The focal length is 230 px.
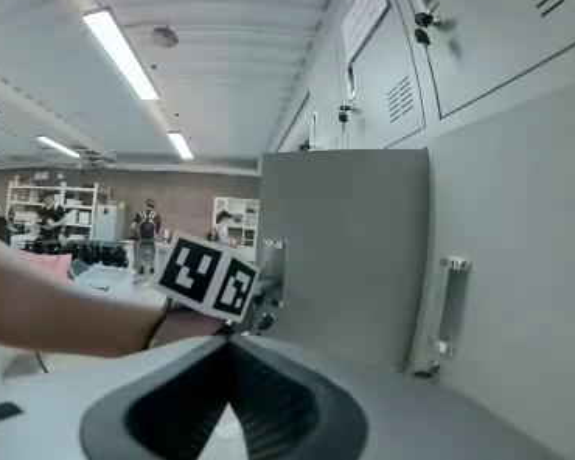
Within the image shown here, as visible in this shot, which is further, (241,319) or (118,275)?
(118,275)

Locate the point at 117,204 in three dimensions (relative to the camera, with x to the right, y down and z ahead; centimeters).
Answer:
(-334.2, -50.2, 382.9)

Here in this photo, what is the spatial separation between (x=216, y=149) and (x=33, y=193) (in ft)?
13.370

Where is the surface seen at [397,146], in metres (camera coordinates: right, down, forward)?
(0.190, -0.137, 0.386)

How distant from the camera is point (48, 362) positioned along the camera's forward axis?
1060mm

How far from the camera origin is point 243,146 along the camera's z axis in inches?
169.37

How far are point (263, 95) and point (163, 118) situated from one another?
1546 millimetres

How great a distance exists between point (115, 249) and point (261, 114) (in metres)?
2.680

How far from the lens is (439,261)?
29.2 cm

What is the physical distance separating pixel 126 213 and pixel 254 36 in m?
3.952

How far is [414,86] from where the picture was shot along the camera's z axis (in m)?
0.329

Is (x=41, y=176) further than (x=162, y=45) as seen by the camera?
Yes

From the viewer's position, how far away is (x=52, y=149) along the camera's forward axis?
10.046 ft

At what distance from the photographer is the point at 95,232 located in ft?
11.966

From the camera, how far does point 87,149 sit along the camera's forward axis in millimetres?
3399

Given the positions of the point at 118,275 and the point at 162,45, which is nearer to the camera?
the point at 162,45

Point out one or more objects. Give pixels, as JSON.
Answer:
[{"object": "door", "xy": [345, 238]}]

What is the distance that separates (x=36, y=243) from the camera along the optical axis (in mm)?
1773
